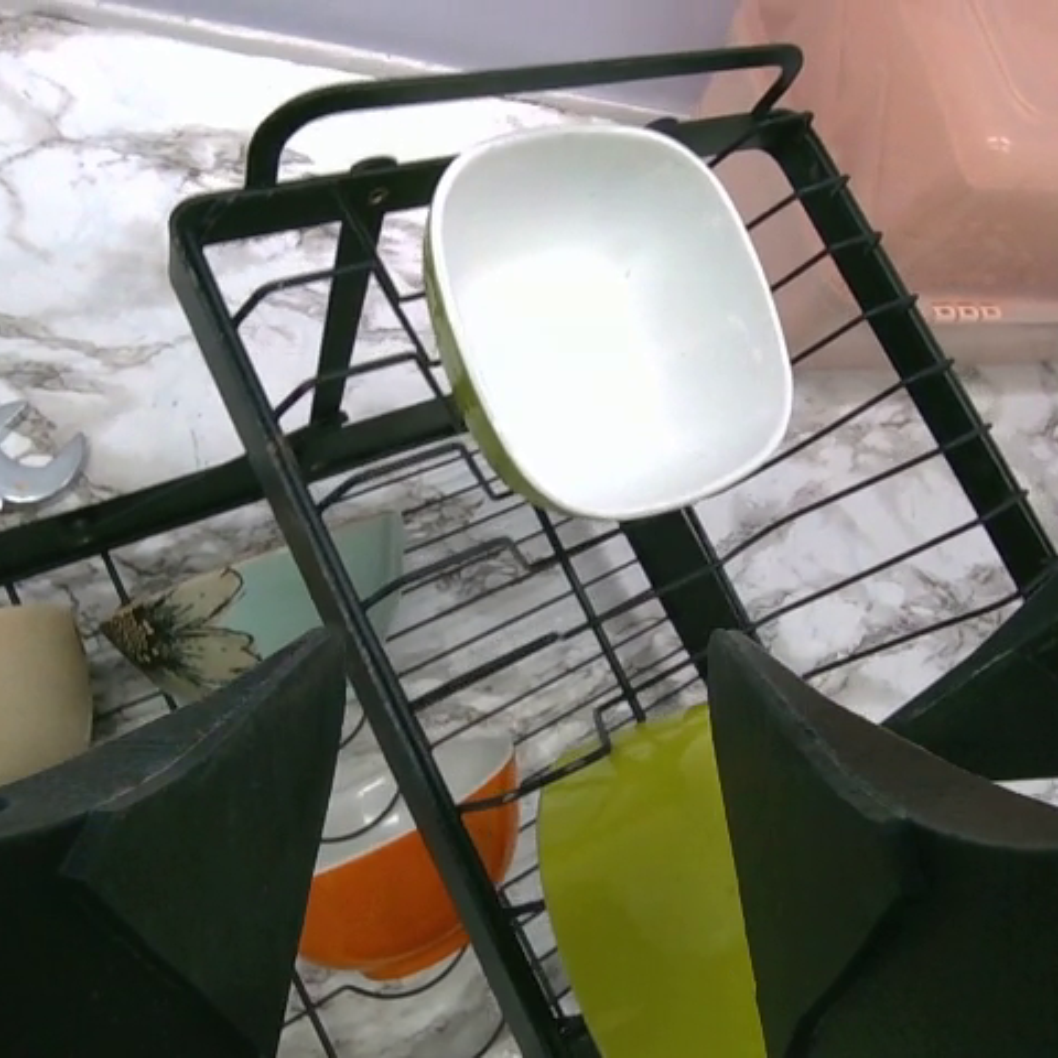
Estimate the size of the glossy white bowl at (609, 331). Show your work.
Actual span ≈ 10.4 cm
Edges: (554, 129), (656, 512)
Span in pixels = sqrt((656 - 554)^2 + (512 - 129)^2) = 396 px
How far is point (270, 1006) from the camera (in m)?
0.111
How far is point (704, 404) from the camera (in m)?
0.253
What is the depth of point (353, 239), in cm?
22.5
